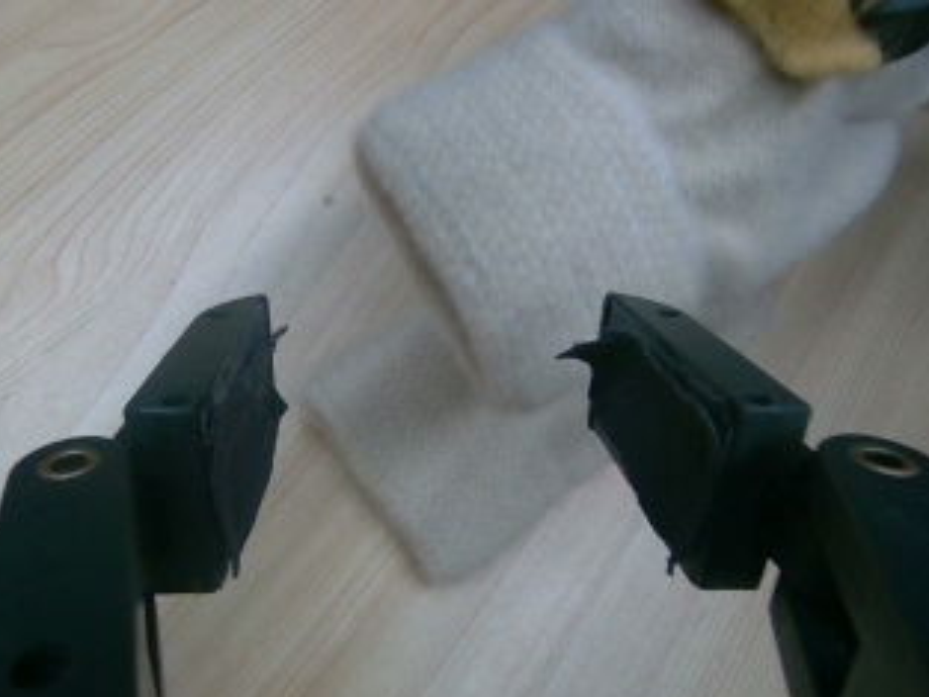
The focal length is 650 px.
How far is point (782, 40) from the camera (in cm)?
12.2
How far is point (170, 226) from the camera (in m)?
0.22
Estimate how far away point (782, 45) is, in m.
0.12
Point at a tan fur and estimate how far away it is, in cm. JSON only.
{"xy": [817, 45], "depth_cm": 11.9}
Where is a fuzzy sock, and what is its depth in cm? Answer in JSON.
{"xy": [612, 161], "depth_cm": 12.5}
